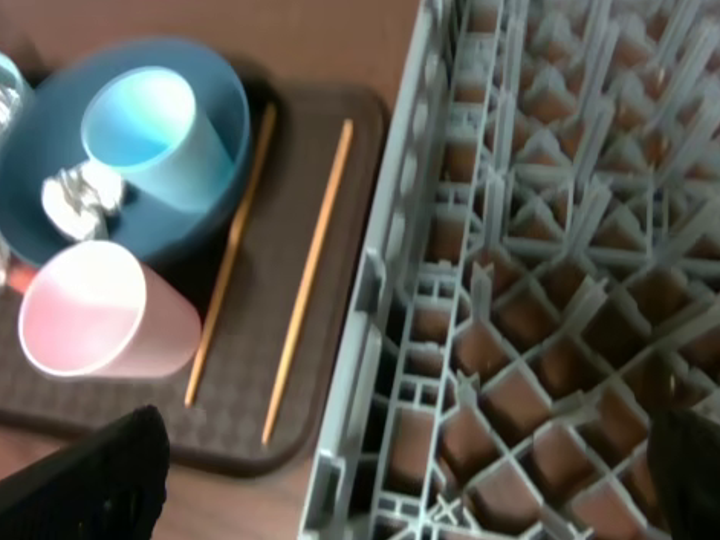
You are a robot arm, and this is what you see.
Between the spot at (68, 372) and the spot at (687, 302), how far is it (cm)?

About 35.4cm, straight-line.

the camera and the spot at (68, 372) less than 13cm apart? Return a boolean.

false

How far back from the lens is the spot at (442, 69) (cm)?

Approximately 33.5cm.

